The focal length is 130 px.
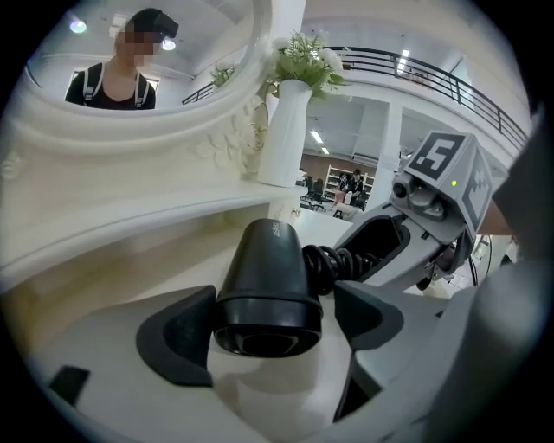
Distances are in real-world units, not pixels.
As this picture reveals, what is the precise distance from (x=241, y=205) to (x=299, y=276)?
96mm

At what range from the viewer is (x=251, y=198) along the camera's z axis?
0.514 feet

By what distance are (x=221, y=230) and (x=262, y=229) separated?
14.4cm

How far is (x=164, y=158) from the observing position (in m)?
0.136

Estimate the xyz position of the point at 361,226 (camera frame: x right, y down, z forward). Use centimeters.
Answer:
(11.1, 1.0, 15.1)

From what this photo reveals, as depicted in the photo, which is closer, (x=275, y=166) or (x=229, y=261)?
(x=229, y=261)

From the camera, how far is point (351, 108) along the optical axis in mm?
1882

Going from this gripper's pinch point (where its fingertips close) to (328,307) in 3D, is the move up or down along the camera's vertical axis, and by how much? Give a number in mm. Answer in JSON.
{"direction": "down", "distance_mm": 45}

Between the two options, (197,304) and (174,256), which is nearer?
(197,304)

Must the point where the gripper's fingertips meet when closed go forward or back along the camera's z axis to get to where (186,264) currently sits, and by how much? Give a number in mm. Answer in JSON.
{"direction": "forward", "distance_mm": 36}

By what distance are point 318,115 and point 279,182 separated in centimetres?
365.1

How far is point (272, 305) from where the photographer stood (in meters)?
0.068

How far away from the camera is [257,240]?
11.8 centimetres

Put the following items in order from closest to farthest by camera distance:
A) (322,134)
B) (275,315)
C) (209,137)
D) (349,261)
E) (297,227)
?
(275,315) → (349,261) → (209,137) → (297,227) → (322,134)

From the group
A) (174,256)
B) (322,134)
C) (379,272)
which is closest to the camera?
(379,272)

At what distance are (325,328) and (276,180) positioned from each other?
0.828 ft

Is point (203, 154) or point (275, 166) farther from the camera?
point (275, 166)

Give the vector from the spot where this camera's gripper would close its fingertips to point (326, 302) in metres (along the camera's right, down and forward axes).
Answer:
(0.051, 0.042, 0.018)

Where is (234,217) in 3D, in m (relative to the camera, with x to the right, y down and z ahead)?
(-0.084, -0.002, 0.260)

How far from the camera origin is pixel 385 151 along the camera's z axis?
143.5 centimetres

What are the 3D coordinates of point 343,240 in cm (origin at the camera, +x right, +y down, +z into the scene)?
(9.2, 3.0, 16.4)

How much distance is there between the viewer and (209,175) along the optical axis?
8.31 inches

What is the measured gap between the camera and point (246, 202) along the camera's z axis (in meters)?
0.150

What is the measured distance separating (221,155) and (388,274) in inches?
11.33

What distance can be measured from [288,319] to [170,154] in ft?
0.734

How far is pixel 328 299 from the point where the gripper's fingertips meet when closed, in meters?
0.071

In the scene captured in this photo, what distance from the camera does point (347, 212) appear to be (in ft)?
7.436
